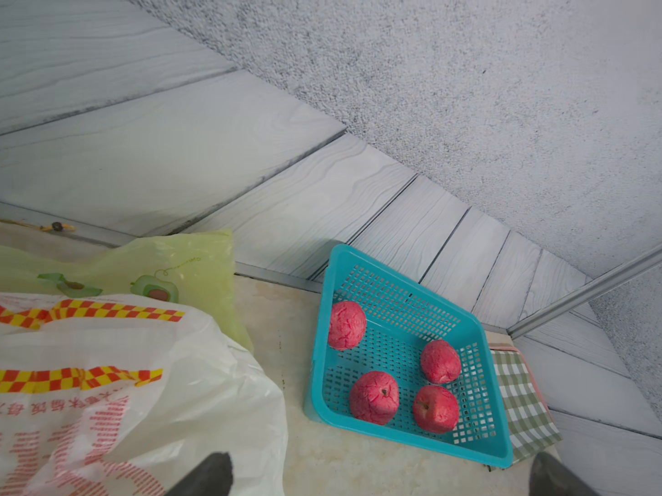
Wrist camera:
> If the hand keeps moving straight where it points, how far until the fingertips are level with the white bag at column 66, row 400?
92 millimetres along the approach axis.
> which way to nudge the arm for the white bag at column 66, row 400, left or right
Left.
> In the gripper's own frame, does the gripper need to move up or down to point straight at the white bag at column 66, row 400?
You'd move down.
